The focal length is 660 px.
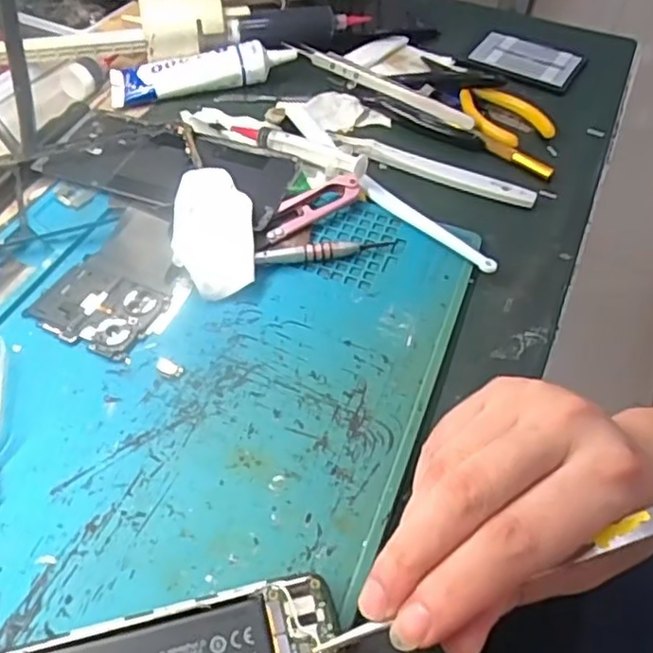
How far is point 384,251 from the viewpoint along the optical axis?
36.9 cm

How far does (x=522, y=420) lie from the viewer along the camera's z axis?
238 mm

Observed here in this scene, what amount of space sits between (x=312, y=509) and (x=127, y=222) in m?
0.184

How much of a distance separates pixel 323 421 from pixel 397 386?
0.132 feet

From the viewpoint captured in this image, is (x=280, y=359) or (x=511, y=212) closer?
(x=280, y=359)

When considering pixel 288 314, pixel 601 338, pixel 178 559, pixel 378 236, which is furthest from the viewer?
pixel 601 338

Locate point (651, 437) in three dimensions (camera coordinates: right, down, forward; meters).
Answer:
(0.138, 0.047, 0.290)

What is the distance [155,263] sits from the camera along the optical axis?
34.2cm

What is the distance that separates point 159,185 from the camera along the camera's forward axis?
1.272 ft

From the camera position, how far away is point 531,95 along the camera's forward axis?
1.577 ft

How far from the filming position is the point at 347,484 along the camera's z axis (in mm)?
280

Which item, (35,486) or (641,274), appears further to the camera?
(641,274)

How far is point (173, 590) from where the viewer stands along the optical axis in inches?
9.72

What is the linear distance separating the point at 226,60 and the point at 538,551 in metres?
0.388

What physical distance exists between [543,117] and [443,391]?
24.5 centimetres

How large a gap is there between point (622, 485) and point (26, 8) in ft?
1.913

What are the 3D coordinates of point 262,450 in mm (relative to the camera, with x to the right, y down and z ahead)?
(-28, 53, 286)

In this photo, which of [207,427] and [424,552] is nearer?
[424,552]

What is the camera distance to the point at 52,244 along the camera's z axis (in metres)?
0.353

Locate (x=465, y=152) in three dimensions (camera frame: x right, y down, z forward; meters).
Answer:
(0.091, -0.115, 0.432)

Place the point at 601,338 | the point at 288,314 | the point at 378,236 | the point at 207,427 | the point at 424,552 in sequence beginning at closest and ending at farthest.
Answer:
the point at 424,552 < the point at 207,427 < the point at 288,314 < the point at 378,236 < the point at 601,338

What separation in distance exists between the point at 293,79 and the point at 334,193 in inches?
5.45

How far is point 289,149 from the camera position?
0.405 m
